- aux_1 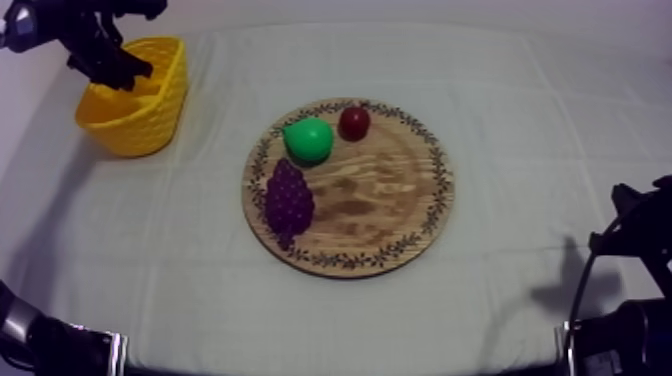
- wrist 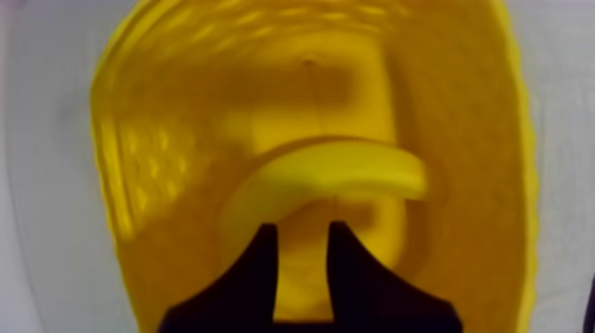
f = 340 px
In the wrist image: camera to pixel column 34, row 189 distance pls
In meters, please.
0.291 meters

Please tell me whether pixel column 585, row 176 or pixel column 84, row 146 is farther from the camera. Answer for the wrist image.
pixel column 84, row 146

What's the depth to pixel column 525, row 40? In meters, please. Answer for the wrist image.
0.207 meters

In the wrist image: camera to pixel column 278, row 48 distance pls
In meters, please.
0.204 meters

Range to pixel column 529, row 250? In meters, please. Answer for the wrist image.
0.216 meters

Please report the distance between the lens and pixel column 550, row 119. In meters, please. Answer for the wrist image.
0.208 meters

